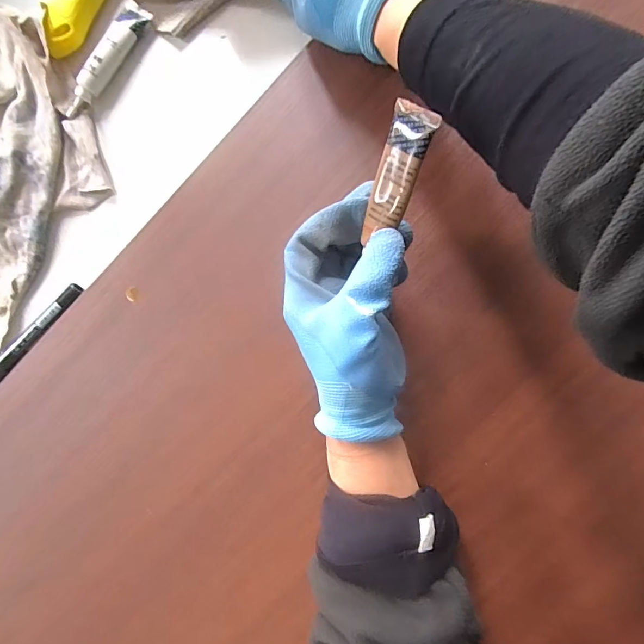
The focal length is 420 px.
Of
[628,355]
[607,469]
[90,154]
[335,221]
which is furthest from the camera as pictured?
[90,154]

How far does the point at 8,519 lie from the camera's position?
1.201 ft

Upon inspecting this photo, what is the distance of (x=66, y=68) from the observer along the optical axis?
387 mm

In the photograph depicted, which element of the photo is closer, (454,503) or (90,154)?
(454,503)

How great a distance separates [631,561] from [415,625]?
0.697 ft

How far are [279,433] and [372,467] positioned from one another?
0.102 m

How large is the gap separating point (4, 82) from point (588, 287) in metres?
0.488

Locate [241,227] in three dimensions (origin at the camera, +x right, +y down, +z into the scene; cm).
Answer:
(-6.7, -7.9, 35.7)

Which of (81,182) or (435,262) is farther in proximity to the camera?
(81,182)

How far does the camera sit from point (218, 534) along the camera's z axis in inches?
13.52

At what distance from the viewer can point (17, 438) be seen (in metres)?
0.367

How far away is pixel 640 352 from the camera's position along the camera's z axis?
186mm

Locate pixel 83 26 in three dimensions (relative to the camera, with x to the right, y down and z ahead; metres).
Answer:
(-0.205, -0.254, 0.377)

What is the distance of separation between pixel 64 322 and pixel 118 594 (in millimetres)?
244

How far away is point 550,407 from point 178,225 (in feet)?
1.112

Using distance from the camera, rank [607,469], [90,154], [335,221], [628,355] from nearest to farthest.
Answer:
[628,355] < [335,221] < [607,469] < [90,154]

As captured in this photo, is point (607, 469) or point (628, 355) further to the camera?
point (607, 469)

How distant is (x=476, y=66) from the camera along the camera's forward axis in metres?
0.228

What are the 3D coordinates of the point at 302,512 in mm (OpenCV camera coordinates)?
(-16, 157, 342)

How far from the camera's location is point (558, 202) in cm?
18.8

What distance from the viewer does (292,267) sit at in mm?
277

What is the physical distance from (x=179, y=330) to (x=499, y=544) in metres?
0.319

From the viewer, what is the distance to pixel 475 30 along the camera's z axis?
0.231 m
